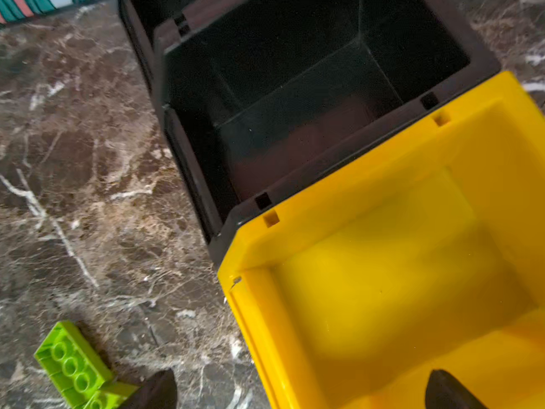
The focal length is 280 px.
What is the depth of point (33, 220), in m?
0.266
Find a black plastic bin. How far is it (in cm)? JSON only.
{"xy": [294, 62], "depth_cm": 21.3}
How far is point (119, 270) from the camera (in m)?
0.239
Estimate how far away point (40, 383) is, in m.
0.237
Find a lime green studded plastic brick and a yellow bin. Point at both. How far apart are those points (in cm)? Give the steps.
Lime green studded plastic brick: pixel (65, 355), depth ≈ 22.3 cm
Yellow bin: pixel (457, 256), depth ≈ 18.9 cm
Difference across the image ≈ 30.1 cm
Depth difference = 22.3 - 18.9 = 3.4 cm
Total distance = √(difference across the image² + depth difference²) = √(30.1² + 3.4²) = 30.3 cm
